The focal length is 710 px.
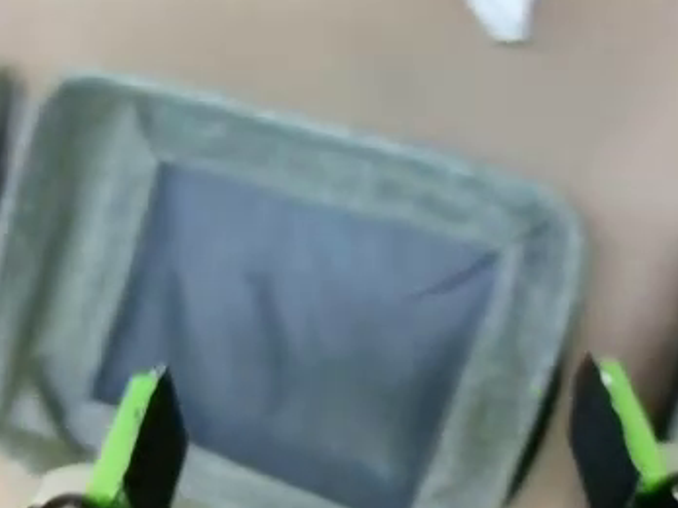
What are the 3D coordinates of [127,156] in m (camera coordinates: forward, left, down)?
(0.410, 0.126, -0.057)

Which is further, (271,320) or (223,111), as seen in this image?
(271,320)

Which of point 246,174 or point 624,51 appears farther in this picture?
point 246,174

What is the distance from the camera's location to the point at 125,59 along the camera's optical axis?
0.43 m

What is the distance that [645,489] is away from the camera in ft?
0.32

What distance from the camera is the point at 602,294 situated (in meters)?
0.34

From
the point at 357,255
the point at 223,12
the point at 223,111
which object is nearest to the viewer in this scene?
the point at 223,111

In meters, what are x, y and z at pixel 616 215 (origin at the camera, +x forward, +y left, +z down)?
(0.342, -0.140, -0.018)

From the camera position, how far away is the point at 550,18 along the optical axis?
0.35m

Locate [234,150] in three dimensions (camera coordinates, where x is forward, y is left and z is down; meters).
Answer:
(0.395, 0.058, -0.058)

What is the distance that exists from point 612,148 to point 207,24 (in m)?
0.24

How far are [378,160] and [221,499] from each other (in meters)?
0.21

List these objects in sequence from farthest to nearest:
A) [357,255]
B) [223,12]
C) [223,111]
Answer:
[223,12], [357,255], [223,111]

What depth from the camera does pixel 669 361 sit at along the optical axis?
0.33 metres

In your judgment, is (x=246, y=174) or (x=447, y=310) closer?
(x=447, y=310)

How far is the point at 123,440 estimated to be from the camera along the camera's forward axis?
116 mm

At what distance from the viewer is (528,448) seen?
1.117ft

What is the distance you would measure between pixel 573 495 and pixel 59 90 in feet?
1.12

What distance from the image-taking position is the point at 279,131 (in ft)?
1.21

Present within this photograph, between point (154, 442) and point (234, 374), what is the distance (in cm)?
27.4

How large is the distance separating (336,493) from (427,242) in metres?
0.14

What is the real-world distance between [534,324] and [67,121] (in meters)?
0.27

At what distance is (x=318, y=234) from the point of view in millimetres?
383
